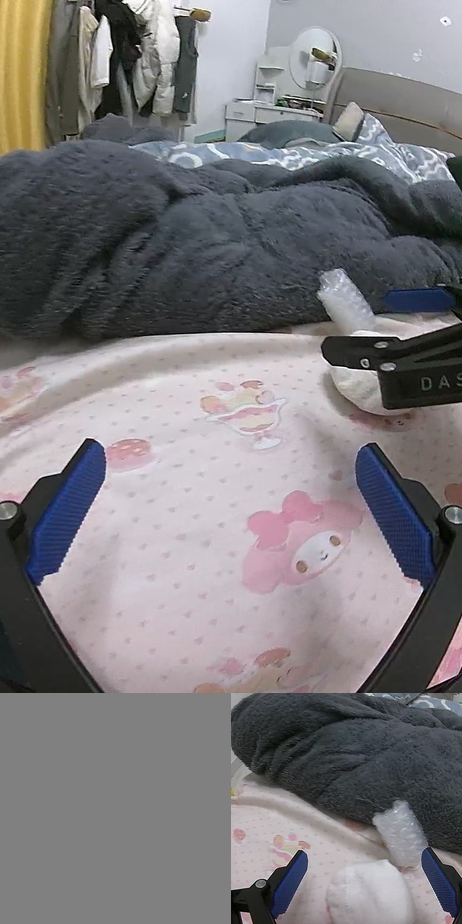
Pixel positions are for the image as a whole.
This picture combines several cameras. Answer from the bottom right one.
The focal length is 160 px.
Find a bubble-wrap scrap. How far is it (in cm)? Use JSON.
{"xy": [401, 833], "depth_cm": 13.3}
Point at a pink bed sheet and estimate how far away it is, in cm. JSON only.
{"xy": [256, 838], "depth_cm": 16.5}
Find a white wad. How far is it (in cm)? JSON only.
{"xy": [369, 900], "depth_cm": 10.3}
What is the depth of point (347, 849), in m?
0.170
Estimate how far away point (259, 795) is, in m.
0.194
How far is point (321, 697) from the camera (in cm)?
17.3
